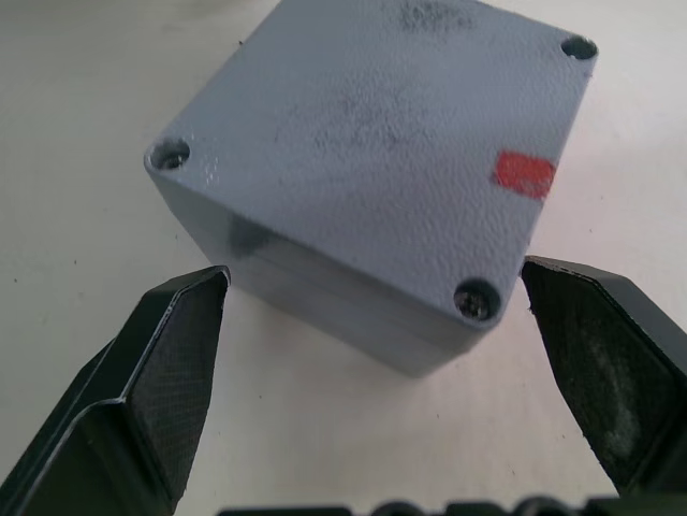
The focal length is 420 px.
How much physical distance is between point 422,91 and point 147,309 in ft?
0.236

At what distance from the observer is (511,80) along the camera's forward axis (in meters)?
0.096

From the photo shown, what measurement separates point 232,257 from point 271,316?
28 millimetres

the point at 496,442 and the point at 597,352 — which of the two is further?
the point at 496,442

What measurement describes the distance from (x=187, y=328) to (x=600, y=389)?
0.238 ft

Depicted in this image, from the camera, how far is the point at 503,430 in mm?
118

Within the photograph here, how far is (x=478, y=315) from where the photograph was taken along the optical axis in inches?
2.92

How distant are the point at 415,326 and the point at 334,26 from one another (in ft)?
0.244

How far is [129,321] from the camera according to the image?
0.225ft

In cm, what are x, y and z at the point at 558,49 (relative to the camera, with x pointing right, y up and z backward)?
(5.1, 4.8, -10.0)

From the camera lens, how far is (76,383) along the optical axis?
6.0 cm

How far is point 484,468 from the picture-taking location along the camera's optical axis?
115 millimetres

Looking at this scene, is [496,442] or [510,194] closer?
[510,194]

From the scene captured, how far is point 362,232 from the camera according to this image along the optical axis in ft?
0.258

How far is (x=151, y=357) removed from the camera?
2.48 inches

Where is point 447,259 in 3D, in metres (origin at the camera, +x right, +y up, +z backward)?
(0.018, -0.001, -0.076)
